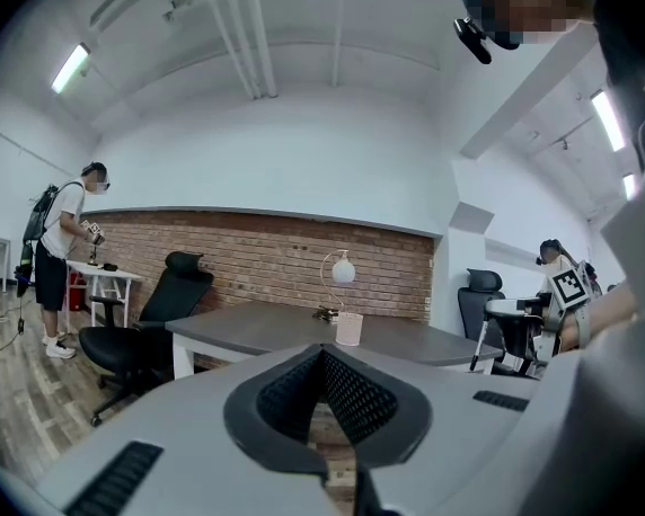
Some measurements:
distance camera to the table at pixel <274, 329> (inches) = 25
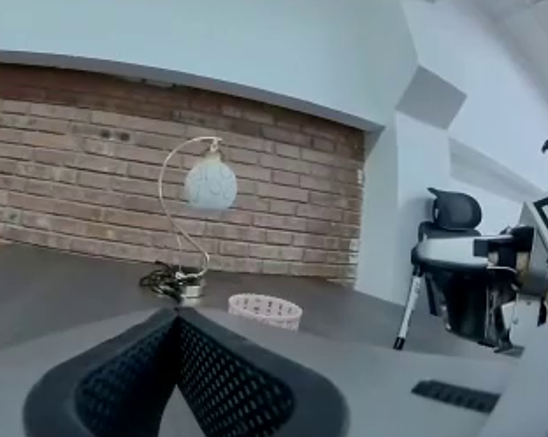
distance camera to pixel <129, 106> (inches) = 32
